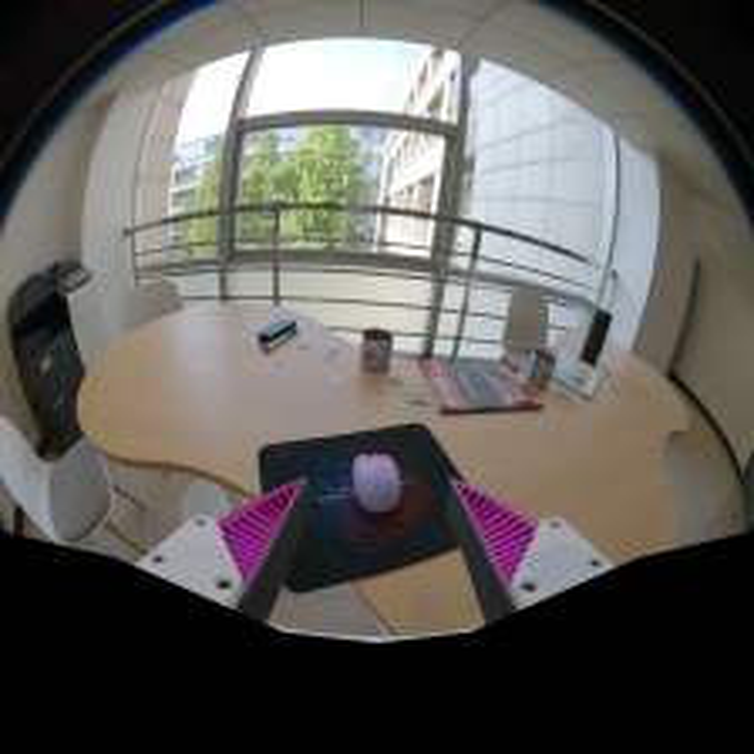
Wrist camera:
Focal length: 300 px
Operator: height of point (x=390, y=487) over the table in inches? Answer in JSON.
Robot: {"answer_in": 1.7}
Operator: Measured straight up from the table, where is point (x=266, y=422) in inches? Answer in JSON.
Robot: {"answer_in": 0.0}
